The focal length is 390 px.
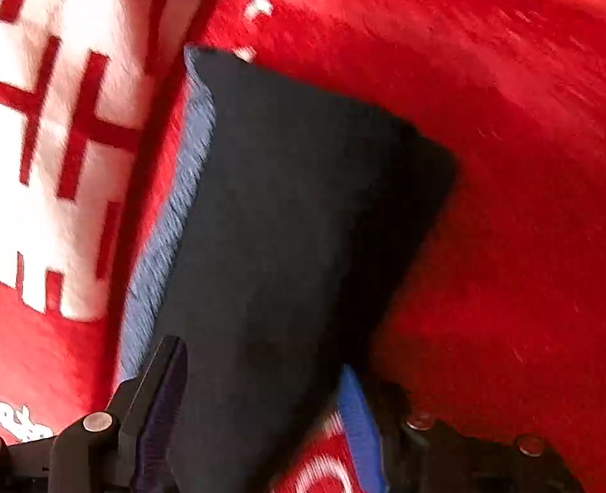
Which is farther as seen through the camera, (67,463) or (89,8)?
(89,8)

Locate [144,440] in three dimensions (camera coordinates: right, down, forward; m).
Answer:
(-0.031, 0.040, 0.068)

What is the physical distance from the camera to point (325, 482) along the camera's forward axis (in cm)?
12.3

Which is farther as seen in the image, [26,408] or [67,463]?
[26,408]

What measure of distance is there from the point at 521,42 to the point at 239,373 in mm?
146

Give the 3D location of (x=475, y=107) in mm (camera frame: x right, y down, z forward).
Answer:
(45, -35, 88)

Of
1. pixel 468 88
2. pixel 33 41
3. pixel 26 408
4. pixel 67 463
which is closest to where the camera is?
pixel 67 463

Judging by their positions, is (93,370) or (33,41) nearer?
(33,41)

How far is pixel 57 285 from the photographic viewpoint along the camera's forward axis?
30.0 cm

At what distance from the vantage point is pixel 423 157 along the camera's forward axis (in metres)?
0.10

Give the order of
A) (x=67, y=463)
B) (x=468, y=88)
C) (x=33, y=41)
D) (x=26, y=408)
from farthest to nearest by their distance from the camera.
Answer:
(x=26, y=408) > (x=33, y=41) > (x=468, y=88) > (x=67, y=463)

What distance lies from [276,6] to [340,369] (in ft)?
0.52

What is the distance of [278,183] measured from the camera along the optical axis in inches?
5.17

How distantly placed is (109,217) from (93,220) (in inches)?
0.59

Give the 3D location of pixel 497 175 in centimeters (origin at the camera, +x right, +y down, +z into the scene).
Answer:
(4.7, -1.7, 8.5)

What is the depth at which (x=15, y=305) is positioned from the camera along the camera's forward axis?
29.9 centimetres

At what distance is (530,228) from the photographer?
0.08 m

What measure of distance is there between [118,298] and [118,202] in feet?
0.35

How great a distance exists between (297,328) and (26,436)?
1.729 feet

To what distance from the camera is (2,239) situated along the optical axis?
10.41 inches

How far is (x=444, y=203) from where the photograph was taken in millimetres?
96

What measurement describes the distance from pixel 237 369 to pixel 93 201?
0.704 ft

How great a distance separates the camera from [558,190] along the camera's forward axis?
0.07 m
